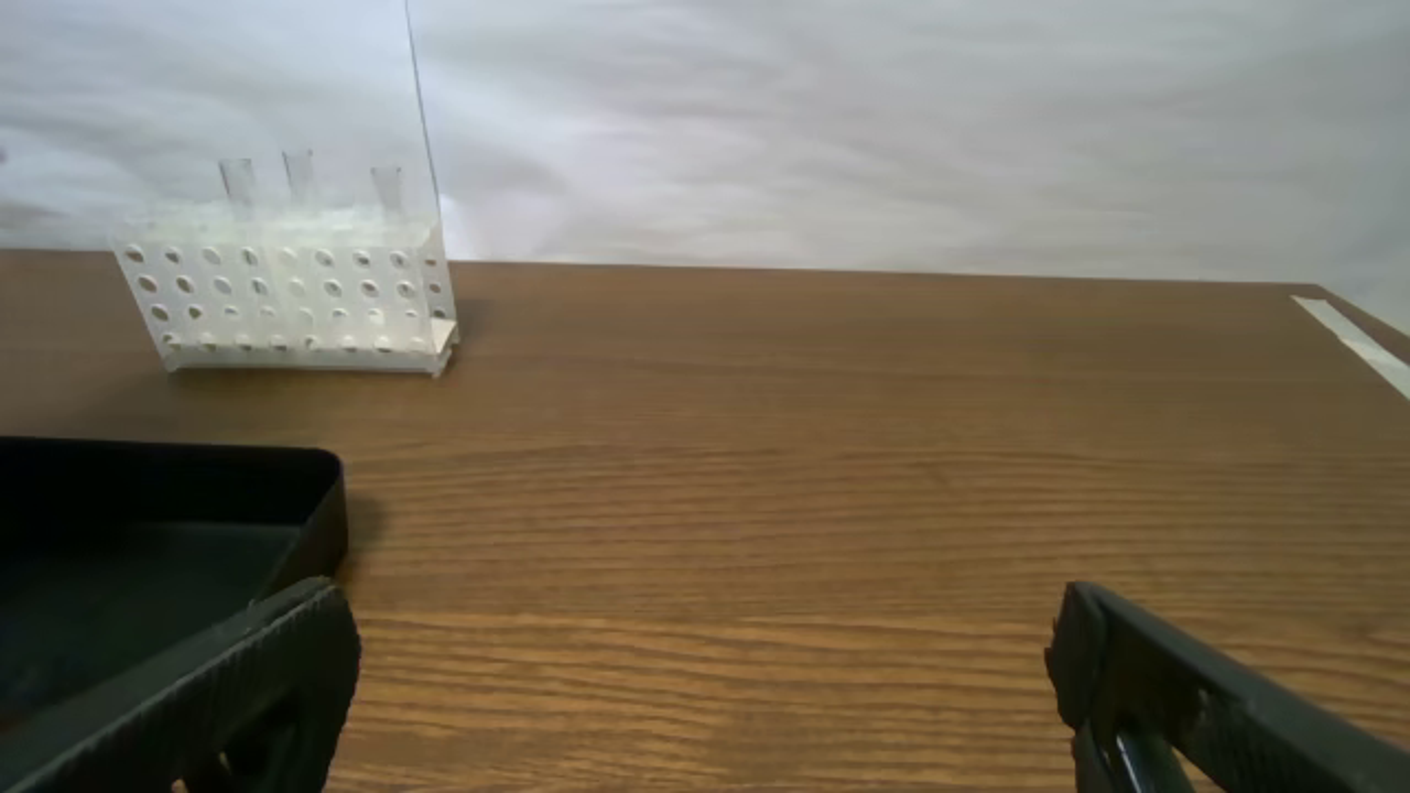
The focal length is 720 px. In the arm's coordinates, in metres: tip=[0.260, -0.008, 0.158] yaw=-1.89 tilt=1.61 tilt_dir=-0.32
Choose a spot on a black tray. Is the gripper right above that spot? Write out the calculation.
Black tray: at (159, 531)
Going straight down, the gripper lands: below the image
Gap right in the image ≈ -0.265 m
Gap up in the image ≈ 0.170 m
Image right, in the arm's axes = (cos(yaw), sin(yaw)) = (cos(-1.89), sin(-1.89)) = (-0.314, -0.949)
Image up, in the arm's axes = (-sin(yaw), cos(yaw)) = (0.949, -0.314)
Move = gap right × image right + gap up × image up = -0.265 × (-0.314, -0.949) + 0.170 × (0.949, -0.314) = (0.245, 0.198) m
Goal = tip + move = (0.260, -0.008) + (0.245, 0.198) = (0.505, 0.190) m
Length of the move = √(0.245² + 0.198²) = 0.315 m
Lined up (within 0.02 m)? 0.315 ≥ 0.02, so no
